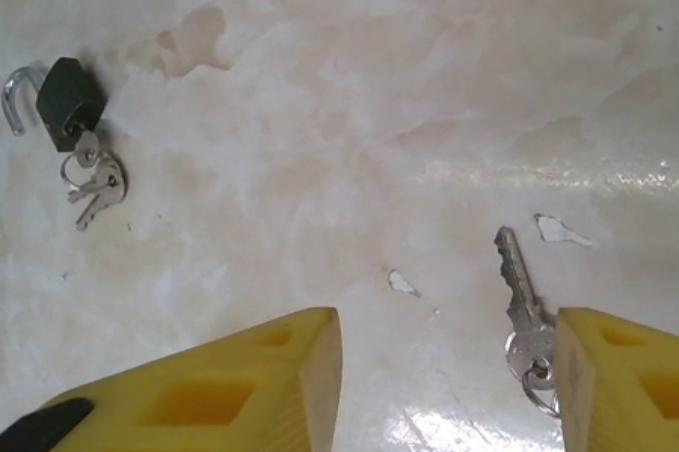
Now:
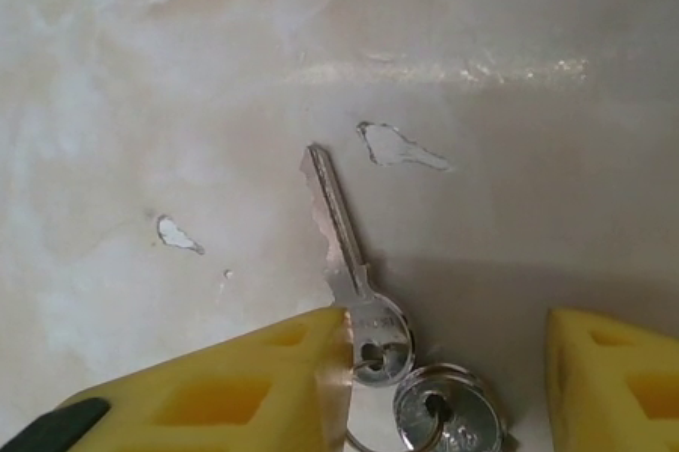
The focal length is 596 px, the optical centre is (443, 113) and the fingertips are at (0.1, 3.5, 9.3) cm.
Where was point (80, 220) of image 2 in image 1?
[333, 271]
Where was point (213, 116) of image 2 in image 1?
[435, 206]
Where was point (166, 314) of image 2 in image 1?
[389, 338]
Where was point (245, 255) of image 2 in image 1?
[450, 299]
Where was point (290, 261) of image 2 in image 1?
[481, 303]
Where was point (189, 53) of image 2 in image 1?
[422, 165]
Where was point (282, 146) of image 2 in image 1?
[482, 227]
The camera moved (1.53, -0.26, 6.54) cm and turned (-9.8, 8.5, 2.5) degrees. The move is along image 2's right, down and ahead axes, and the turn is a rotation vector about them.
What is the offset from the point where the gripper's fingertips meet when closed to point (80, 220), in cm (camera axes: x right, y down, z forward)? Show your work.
Same point in image 1: (333, 271)
Lens distortion: small
Without the rotation = (333, 271) rotated by (9.8, -8.5, -2.5) degrees = (248, 176)
Parallax in x = 248 - 80 = 168 px
Pixels from centre = 248 - 443 = -195 px
Depth = (focal length × move right - pixels from centre × move ahead) / parallax = (596 × 1.53 - (-195) × 6.54) / 168 = (911.88 - (-1275.3)) / 168 = 2187.18 / 168 = 13.0 cm
Right of the camera = (x - centre x) × depth / focal length = (80 - 443) × 13.0 / 596 = -7.9 cm
Down from the camera = (y - centre y) × depth / focal length = (220 - 113) × 13.0 / 596 = 2.3 cm
Offset = (right, down, depth) - fingertips = (-7.9, 2.3, 13.0) - (0.1, 3.5, 9.3) = (-8.0, -1.2, 3.7) cm
Is that point where the fingertips would close? no
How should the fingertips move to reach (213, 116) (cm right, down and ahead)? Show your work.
Same point in image 1: (435, 206)
Lens distortion: small
Without the rotation = (435, 206) rotated by (9.8, -8.5, -2.5) degrees = (348, 106)
Parallax in x = 348 - 213 = 135 px
Pixels from centre = 348 - 443 = -95 px
Depth = (focal length × move right - pixels from centre × move ahead) / parallax = (596 × 1.53 - (-95) × 6.54) / 135 = (911.88 - (-621.3)) / 135 = 1533.18 / 135 = 11.4 cm
Right of the camera = (x - centre x) × depth / focal length = (213 - 443) × 11.4 / 596 = -4.4 cm
Down from the camera = (y - centre y) × depth / focal length = (116 - 113) × 11.4 / 596 = 0.1 cm
Offset = (right, down, depth) - fingertips = (-4.4, 0.1, 11.4) - (0.1, 3.5, 9.3) = (-4.5, -3.4, 2.1) cm
Is that point where the fingertips would close? no
